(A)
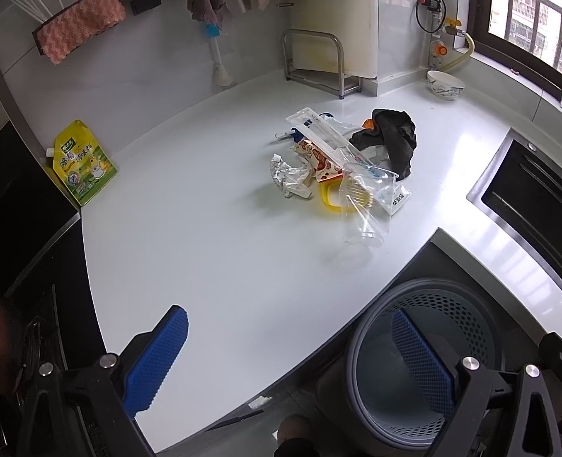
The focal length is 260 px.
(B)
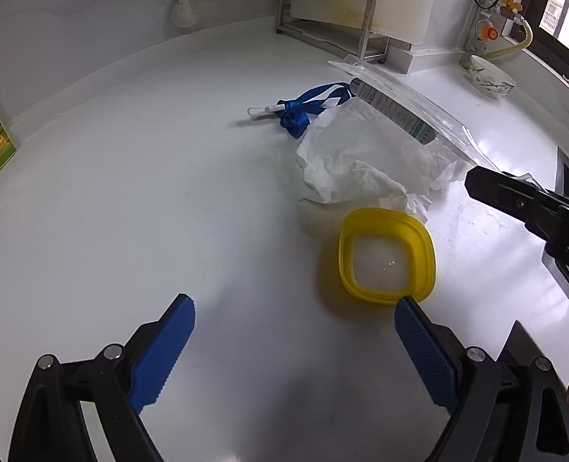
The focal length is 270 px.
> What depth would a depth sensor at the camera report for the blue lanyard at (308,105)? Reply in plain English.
From the lens, the blue lanyard at (308,105) is about 10.5 inches away.
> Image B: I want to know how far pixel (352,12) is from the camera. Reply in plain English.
Pixel (352,12) has a depth from the camera of 12.0 inches.
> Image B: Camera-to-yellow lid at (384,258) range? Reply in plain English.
The distance from the camera to the yellow lid at (384,258) is 7.4 inches.
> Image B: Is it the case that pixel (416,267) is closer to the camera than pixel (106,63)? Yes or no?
Yes.
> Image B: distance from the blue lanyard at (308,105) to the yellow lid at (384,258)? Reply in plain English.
The distance separating the blue lanyard at (308,105) and the yellow lid at (384,258) is roughly 7.1 inches.
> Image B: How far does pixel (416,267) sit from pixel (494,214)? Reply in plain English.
The estimated distance from pixel (416,267) to pixel (494,214) is 5.5 inches.
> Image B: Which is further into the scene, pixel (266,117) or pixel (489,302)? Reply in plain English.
As for pixel (266,117) and pixel (489,302), the farther away is pixel (266,117).
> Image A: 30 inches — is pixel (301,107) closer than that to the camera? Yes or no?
Yes.
